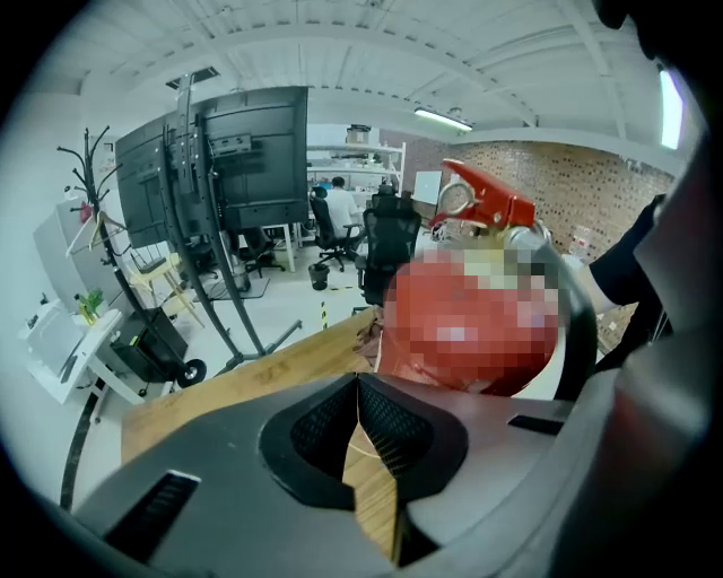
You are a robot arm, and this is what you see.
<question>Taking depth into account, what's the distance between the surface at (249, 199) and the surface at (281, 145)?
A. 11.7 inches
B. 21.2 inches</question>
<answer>A</answer>
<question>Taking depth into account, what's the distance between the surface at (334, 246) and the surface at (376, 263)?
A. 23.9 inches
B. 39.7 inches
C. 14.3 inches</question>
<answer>B</answer>
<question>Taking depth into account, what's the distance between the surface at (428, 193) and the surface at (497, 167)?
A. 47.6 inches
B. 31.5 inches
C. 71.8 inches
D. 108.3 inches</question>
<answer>C</answer>
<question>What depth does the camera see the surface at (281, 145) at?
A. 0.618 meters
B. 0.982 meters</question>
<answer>A</answer>
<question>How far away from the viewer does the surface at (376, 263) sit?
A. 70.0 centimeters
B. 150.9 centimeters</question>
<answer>B</answer>
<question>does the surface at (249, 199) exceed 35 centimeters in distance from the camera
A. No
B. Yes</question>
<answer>B</answer>
